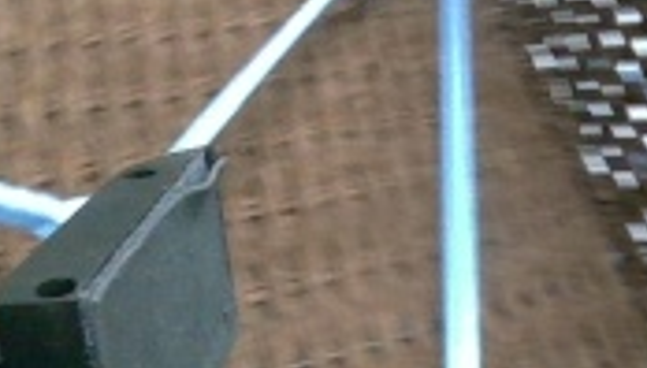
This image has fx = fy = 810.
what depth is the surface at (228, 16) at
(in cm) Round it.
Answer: 30
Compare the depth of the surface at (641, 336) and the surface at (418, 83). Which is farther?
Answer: surface at (418, 83)
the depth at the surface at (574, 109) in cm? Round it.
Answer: 29
